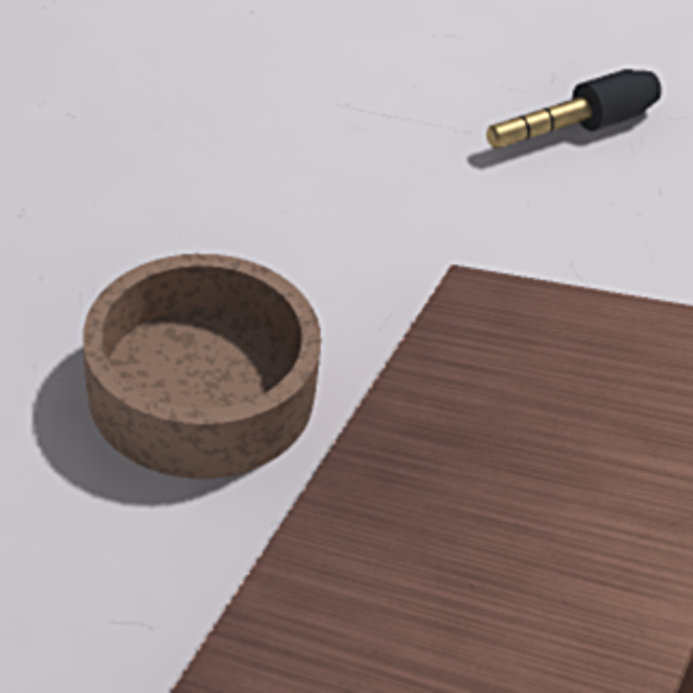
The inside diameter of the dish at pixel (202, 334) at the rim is 1.7 inches.
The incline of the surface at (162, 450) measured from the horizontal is 88°.
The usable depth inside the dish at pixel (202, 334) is 0.5 inches.
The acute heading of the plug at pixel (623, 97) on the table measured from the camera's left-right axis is 30°.
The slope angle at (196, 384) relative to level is 0°.
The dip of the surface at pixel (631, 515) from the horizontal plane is 13°.
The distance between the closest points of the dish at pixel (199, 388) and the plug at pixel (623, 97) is 3.3 inches.
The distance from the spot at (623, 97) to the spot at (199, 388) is 5.8 inches.
